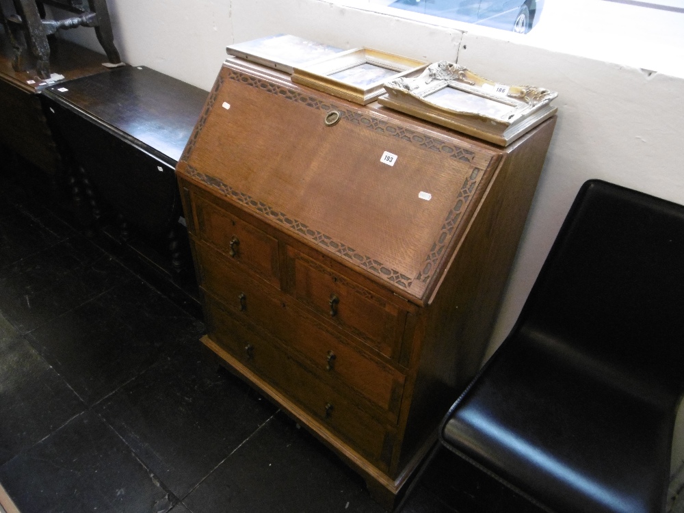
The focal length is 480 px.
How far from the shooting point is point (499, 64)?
3.98ft

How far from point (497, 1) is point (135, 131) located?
1.34 meters

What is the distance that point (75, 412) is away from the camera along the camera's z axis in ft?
5.57

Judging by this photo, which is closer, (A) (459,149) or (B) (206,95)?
(A) (459,149)

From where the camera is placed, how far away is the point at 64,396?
1750 millimetres

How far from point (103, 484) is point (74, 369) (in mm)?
532

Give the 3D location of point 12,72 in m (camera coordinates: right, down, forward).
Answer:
(-1.51, -0.84, 2.20)

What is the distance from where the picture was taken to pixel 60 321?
204cm

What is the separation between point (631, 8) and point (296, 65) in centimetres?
93

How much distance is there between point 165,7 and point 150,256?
1.09 m

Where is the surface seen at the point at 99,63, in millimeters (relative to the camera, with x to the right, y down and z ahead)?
(-1206, -958, 2375)

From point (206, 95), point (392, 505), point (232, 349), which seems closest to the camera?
point (392, 505)

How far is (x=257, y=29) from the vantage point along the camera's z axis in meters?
1.71

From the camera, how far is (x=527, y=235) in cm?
140

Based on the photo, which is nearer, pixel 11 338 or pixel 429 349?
pixel 429 349

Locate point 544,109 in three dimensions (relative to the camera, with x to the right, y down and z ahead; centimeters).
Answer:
(46, -33, 108)

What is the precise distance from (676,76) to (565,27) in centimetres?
39

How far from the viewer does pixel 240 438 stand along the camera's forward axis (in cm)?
163

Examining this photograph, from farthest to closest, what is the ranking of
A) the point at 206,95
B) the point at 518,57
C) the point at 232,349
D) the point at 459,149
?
1. the point at 206,95
2. the point at 232,349
3. the point at 518,57
4. the point at 459,149

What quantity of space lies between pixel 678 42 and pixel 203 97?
1.68 m

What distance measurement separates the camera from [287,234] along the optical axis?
113 cm

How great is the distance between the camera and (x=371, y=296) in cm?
105

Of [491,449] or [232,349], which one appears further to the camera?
[232,349]
